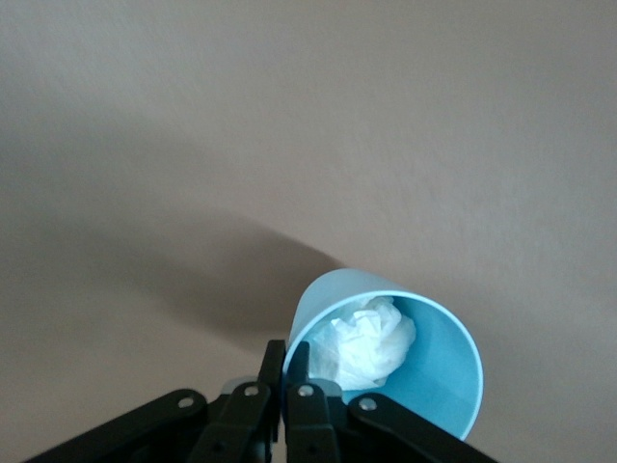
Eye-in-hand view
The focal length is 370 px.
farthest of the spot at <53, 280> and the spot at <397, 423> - the spot at <53, 280>
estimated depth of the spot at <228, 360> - 0.243 meters
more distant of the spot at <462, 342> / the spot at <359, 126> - the spot at <359, 126>
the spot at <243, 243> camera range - 0.231 meters
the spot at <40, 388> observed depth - 0.233 meters
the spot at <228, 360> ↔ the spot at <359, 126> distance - 0.169 meters
